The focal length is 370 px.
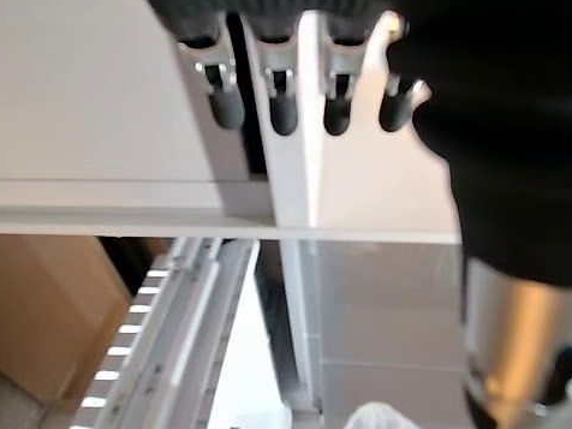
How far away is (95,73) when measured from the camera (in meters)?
0.300

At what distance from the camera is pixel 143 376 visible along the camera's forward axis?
335mm

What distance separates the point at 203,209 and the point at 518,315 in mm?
343

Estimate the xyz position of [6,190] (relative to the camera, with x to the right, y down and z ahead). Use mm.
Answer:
(-276, -23, 406)

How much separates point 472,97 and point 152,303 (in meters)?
0.388

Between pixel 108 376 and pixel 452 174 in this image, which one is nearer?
pixel 452 174

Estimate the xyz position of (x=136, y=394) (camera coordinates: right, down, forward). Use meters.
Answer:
(-0.126, 0.153, 0.323)

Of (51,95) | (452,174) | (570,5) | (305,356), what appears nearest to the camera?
(570,5)

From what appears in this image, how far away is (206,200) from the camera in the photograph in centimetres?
37.3

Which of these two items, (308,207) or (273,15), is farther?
(308,207)

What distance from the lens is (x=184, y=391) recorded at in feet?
1.069

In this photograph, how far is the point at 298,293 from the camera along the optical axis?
488 mm

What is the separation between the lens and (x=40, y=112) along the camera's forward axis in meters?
0.333

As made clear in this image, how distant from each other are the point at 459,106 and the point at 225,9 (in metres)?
0.046

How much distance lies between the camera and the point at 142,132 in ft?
1.081

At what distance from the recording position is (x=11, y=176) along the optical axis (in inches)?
15.42

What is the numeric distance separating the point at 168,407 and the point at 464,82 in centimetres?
34.1

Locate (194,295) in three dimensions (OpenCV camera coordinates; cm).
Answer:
(-9.4, 8.3, 39.3)

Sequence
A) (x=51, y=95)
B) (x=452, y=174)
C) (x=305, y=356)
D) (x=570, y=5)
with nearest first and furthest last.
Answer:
(x=570, y=5) → (x=452, y=174) → (x=51, y=95) → (x=305, y=356)

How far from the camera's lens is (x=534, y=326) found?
6.4cm

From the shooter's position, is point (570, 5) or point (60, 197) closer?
point (570, 5)

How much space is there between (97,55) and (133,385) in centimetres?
26.3

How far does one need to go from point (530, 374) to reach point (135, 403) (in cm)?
32.6
